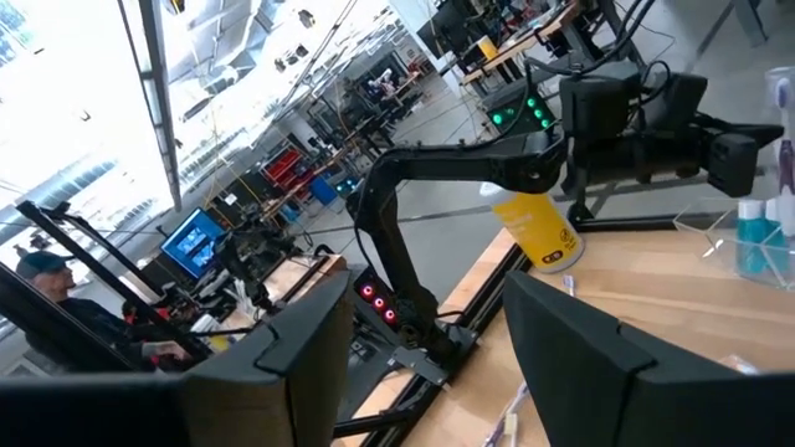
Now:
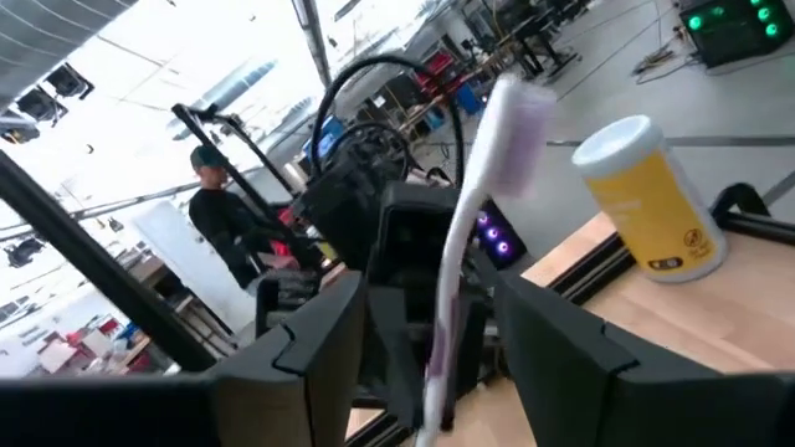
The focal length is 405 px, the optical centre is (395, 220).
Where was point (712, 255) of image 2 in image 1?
[577, 245]
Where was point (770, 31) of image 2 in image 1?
[544, 124]
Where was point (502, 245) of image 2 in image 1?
[388, 312]
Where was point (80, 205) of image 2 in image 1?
out of view
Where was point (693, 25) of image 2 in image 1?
[496, 120]
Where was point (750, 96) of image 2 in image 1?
hidden
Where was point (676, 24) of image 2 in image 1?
[483, 120]
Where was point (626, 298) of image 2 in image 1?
hidden
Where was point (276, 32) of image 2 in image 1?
[116, 132]
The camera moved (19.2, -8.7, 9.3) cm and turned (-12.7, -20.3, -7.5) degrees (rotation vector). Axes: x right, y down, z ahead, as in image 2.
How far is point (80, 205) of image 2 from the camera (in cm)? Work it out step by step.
Match in image 1: out of view, so can't triangulate
Depth ≈ 414.1 cm
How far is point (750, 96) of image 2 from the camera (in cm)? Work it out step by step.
Match in image 1: hidden, so can't triangulate
Depth ≈ 232.9 cm
